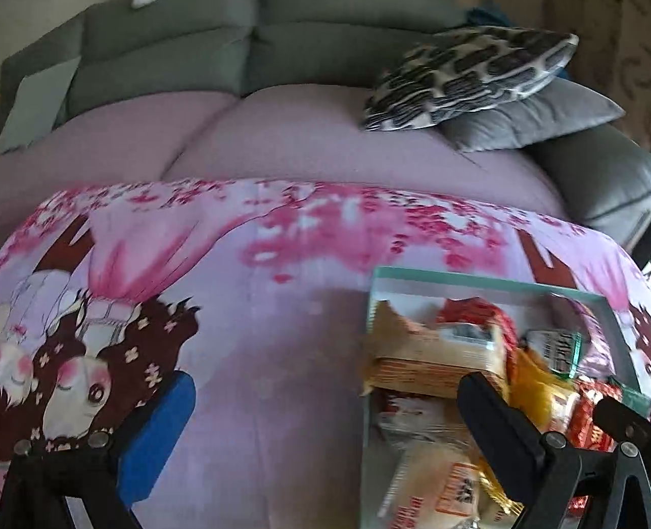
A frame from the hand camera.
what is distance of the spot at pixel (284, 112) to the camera About 22.9 in
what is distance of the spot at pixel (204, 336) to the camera About 9.4 in
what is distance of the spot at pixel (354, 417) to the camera About 7.9 in
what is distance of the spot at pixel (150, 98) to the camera About 30.1 in
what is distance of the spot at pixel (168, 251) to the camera About 12.0 in
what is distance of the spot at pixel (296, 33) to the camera About 29.6 in
